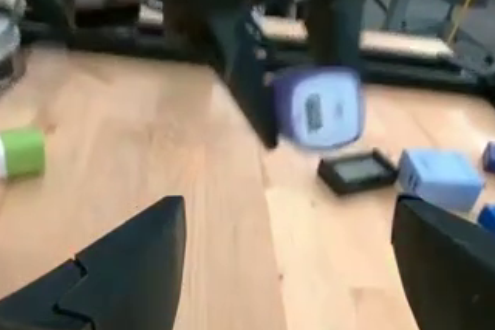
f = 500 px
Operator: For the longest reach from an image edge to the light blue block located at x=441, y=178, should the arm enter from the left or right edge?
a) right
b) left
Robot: b
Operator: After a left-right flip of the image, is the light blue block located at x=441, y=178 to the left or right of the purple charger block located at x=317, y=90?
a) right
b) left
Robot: b
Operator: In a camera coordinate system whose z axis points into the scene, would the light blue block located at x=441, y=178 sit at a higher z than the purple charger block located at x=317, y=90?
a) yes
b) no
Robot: a
